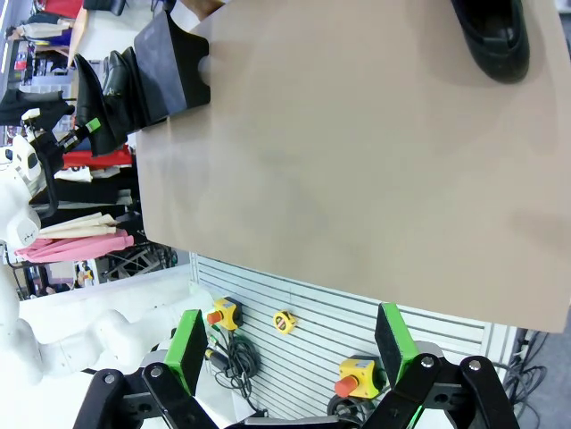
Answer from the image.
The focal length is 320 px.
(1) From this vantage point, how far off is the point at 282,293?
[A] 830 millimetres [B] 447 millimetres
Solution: [A]
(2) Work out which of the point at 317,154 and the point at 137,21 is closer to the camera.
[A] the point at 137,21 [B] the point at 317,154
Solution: [B]
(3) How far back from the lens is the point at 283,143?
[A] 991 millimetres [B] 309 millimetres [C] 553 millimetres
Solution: [C]
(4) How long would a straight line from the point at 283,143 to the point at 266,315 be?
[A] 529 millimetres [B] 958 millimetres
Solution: [A]
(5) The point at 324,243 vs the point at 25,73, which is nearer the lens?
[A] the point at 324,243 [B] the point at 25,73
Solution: [A]
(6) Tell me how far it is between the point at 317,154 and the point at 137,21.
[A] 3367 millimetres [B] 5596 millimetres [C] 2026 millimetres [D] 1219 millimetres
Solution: [A]
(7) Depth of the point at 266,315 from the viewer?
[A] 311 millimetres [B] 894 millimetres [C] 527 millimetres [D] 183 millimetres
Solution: [B]
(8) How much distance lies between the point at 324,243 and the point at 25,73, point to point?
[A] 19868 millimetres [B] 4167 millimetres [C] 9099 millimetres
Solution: [C]
